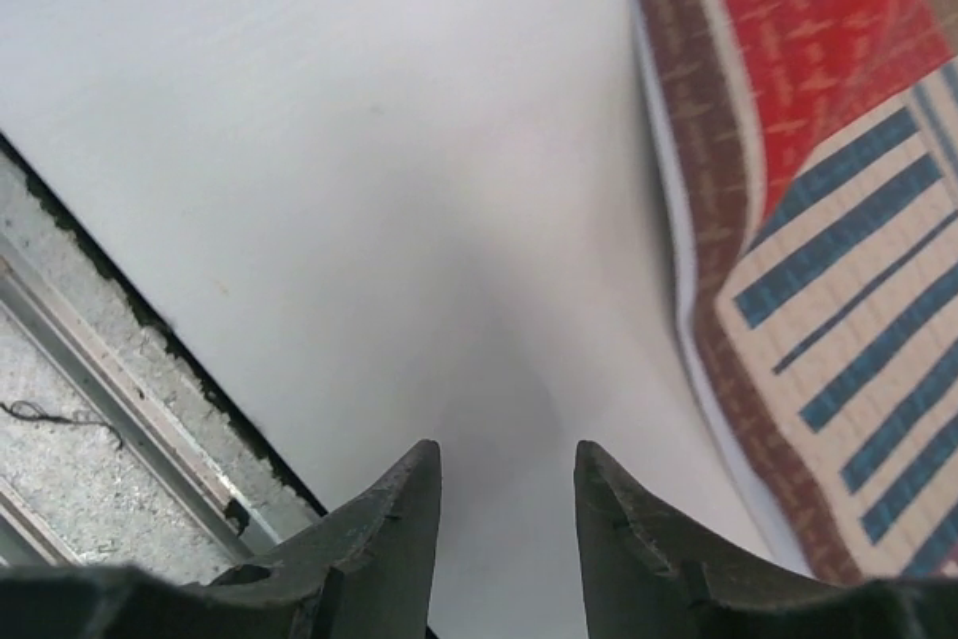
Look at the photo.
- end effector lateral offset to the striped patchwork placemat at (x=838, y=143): right: 4.7 inches
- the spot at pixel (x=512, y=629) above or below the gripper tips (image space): below
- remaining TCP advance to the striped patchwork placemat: 4.8 inches
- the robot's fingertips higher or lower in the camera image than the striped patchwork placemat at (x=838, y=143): lower
